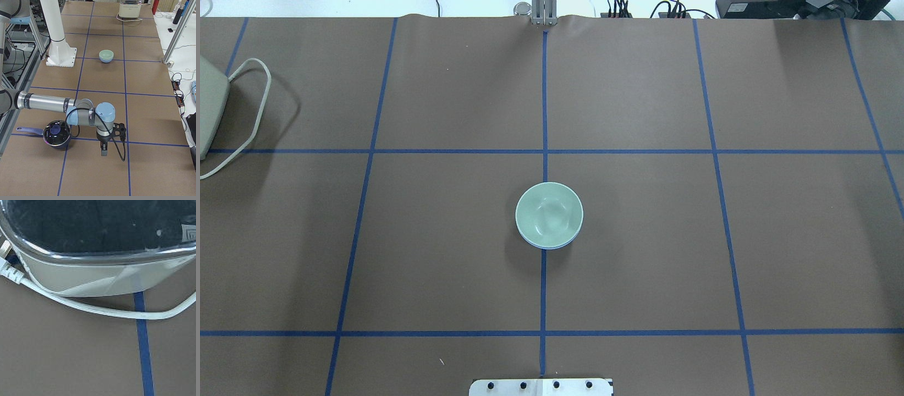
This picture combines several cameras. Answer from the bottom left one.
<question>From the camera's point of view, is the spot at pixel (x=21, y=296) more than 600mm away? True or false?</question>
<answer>False.</answer>
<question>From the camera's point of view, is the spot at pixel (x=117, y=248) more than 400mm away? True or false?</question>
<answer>False.</answer>
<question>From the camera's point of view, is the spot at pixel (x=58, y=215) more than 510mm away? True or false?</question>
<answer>False.</answer>
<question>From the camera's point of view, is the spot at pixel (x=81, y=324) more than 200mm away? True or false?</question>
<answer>True.</answer>
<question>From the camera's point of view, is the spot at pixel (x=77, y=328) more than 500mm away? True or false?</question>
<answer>False.</answer>
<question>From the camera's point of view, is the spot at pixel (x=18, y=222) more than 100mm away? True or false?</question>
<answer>True.</answer>
